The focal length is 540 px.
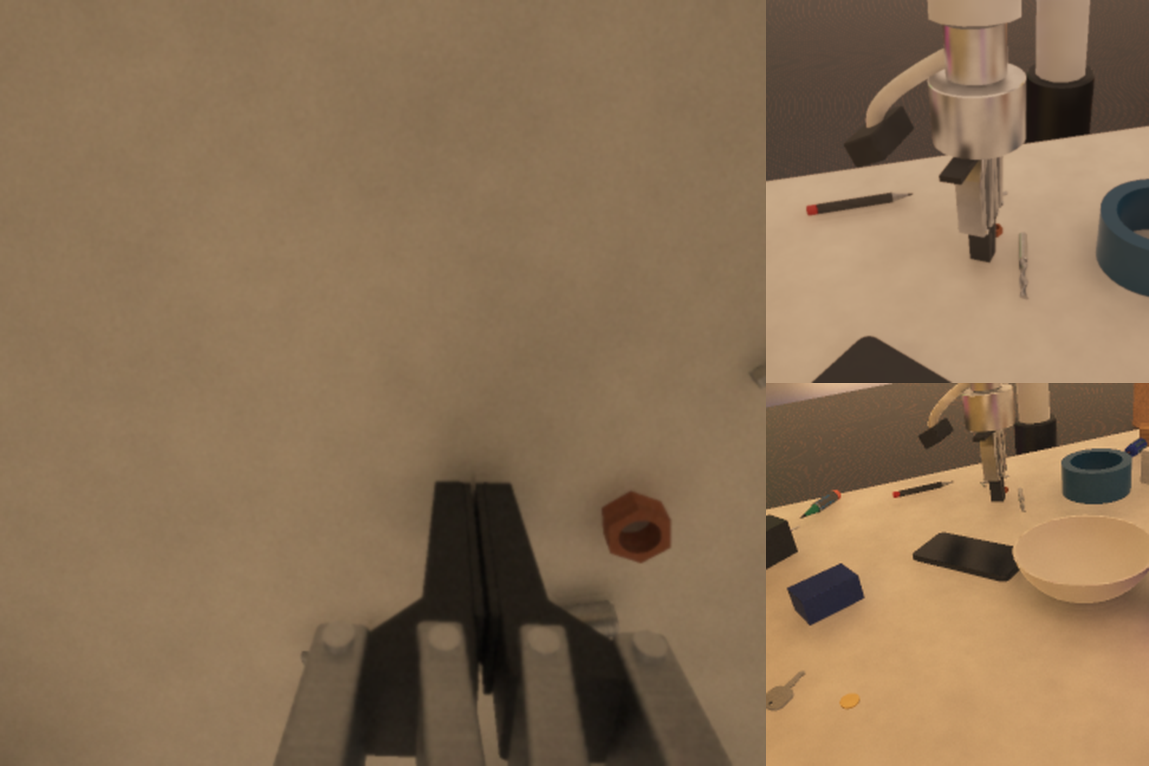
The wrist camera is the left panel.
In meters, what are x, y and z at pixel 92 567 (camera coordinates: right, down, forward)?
(-0.075, 0.048, 0.146)

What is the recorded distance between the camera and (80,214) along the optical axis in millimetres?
106

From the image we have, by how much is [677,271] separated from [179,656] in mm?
160

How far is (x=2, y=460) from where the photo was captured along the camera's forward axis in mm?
134

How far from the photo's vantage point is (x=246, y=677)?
0.517 feet

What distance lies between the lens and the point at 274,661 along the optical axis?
0.153m

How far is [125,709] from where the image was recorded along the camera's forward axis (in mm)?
171

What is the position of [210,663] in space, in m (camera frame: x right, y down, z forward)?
(-0.048, 0.079, 0.157)

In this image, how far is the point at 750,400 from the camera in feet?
0.336

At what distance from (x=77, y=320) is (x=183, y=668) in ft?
0.340

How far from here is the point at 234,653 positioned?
0.154 meters

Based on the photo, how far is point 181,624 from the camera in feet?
0.497

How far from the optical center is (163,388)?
0.120 metres

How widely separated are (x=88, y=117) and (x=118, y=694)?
0.519ft

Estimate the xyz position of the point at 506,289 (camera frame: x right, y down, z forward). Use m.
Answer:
(0.024, -0.018, 0.100)
